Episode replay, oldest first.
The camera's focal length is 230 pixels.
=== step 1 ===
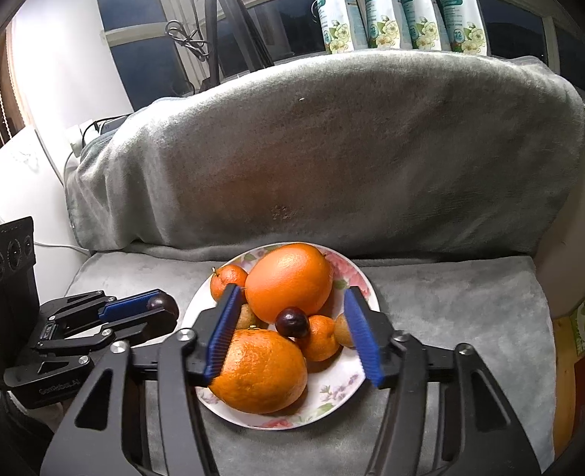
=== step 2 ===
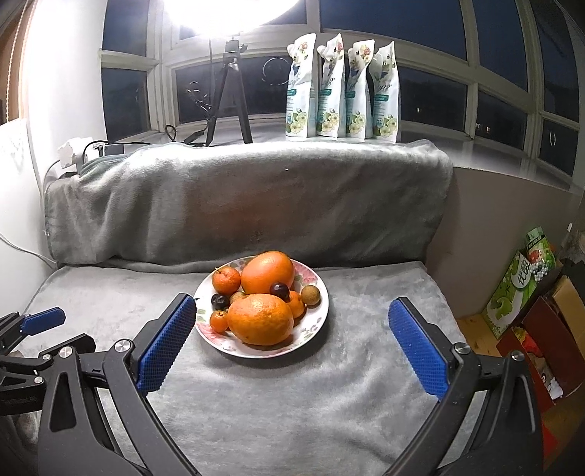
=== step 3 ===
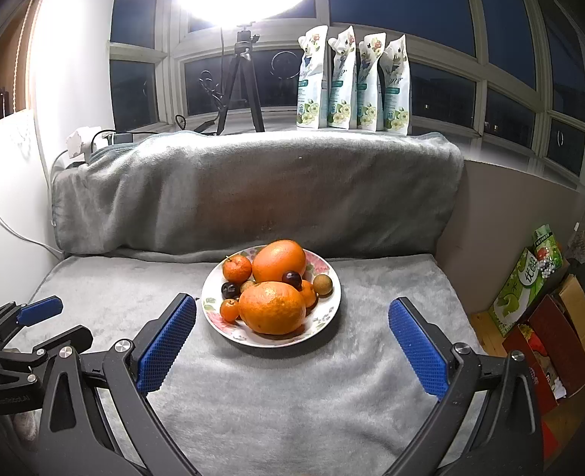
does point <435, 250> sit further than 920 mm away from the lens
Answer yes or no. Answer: no
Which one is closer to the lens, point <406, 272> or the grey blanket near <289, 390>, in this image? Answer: grey blanket near <289, 390>
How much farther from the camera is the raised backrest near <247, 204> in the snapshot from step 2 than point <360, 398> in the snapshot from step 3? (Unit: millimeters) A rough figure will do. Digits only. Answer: 138
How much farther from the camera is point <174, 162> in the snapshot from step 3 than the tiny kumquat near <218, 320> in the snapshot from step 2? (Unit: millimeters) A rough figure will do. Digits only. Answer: 49
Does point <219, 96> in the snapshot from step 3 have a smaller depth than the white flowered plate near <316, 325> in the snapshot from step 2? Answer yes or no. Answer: no
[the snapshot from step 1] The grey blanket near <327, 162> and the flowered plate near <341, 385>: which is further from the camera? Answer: grey blanket
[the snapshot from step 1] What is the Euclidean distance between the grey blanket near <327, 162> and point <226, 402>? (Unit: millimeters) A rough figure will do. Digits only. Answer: 185
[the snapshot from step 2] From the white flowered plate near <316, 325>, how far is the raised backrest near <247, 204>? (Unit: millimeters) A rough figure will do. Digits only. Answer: 188
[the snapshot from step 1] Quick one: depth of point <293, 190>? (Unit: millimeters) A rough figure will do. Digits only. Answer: 204
